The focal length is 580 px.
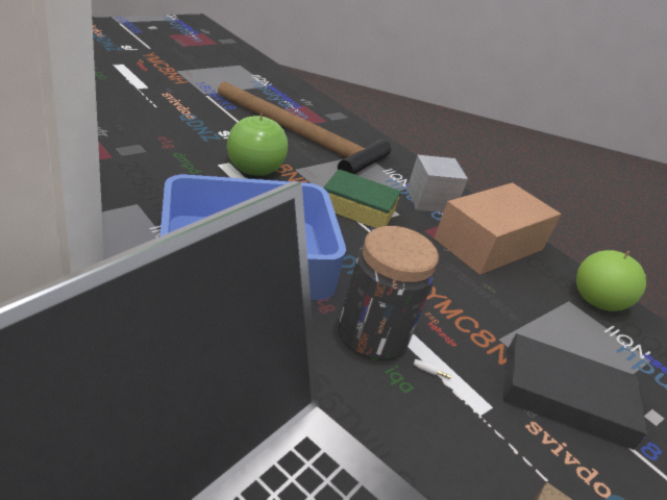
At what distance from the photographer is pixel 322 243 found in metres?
0.676

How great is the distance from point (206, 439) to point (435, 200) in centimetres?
50.7

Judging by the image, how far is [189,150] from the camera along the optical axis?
0.819 m

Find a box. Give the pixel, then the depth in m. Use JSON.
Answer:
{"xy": [495, 227], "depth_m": 0.694}

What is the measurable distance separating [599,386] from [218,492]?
36.7 cm

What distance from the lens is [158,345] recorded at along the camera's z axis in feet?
1.118

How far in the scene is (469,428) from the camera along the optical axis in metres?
0.523

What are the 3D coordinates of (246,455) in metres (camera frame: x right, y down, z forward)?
(-0.065, 0.154, 0.432)

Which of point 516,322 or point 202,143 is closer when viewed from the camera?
point 516,322

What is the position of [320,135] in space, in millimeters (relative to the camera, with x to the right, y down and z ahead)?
(-21, -175, 893)

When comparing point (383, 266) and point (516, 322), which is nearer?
point (383, 266)

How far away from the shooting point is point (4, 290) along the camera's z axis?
32.4cm

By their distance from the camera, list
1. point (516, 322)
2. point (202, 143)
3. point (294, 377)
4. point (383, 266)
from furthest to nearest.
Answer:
point (202, 143), point (516, 322), point (383, 266), point (294, 377)

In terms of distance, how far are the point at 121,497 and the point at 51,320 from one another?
131 mm

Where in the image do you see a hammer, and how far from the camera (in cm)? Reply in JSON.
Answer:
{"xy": [310, 130], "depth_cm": 90.0}

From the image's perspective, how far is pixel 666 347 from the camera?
0.673m

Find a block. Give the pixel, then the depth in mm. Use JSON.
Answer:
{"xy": [436, 182], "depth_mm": 785}

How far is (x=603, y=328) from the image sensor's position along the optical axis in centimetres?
67.8

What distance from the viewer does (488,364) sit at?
593 mm

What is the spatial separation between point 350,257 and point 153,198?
10.02 inches
